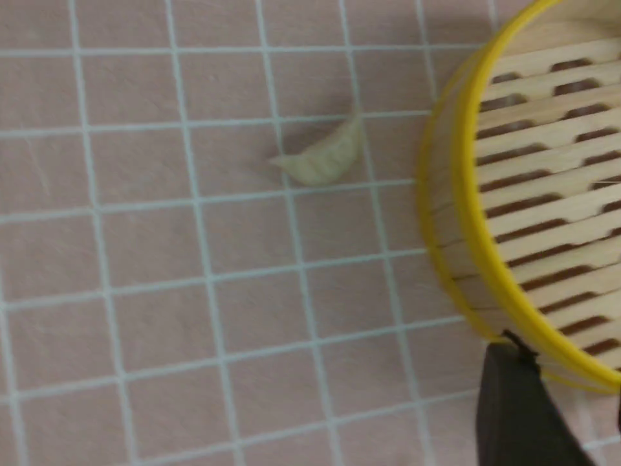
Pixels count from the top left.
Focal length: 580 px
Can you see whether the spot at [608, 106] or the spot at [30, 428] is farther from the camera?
spot at [608, 106]
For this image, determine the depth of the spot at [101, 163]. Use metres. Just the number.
0.31
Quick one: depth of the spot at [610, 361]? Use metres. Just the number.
0.30
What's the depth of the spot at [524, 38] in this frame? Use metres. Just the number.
0.33
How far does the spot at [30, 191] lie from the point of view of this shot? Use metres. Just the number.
0.30
